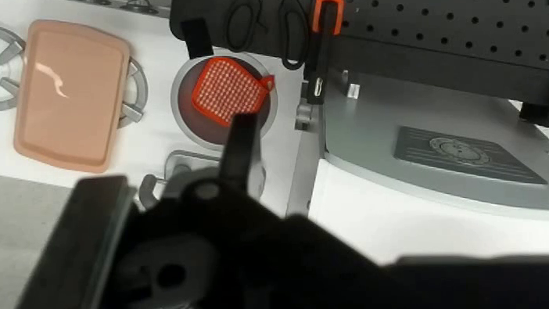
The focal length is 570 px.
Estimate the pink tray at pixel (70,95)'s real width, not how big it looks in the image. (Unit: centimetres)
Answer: 15.3 centimetres, roughly.
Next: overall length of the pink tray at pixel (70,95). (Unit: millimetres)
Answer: About 228 millimetres, I think.
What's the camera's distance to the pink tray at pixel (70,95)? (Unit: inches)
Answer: About 34.2 inches from the camera.
